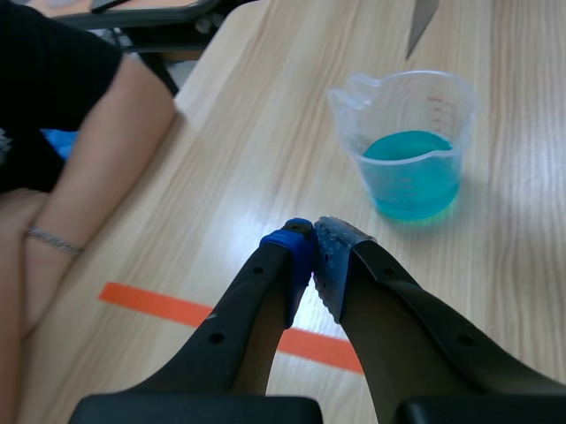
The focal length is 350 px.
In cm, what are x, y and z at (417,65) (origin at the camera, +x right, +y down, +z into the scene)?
(15.0, -17.5, 39.3)

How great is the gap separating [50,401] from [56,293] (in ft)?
0.354

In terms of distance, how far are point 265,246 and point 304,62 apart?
42.5 centimetres

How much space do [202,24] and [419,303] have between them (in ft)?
3.291

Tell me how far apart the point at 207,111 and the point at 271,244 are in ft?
1.333

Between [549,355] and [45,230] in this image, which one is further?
[45,230]

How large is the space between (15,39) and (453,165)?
421 millimetres

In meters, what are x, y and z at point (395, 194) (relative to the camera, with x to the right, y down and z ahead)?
(0.081, -0.018, 0.257)

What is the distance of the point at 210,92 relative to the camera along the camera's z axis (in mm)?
486

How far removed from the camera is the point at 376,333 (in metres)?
0.081

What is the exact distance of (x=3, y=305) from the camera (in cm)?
31.0

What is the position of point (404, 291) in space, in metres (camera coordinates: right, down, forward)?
(0.025, 0.015, 0.074)

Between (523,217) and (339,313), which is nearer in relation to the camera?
(339,313)

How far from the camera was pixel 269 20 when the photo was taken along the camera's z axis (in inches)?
21.74

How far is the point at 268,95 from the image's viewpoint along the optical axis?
444mm

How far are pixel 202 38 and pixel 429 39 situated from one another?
0.711 meters

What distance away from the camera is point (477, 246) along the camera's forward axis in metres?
0.265

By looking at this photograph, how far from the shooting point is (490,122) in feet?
1.058

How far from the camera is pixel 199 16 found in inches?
30.15

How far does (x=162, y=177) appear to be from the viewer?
416 mm

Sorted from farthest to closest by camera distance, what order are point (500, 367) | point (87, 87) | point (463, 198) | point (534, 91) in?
point (87, 87) > point (534, 91) > point (463, 198) > point (500, 367)

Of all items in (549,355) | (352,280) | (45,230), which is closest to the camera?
(352,280)

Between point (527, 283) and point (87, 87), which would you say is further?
point (87, 87)
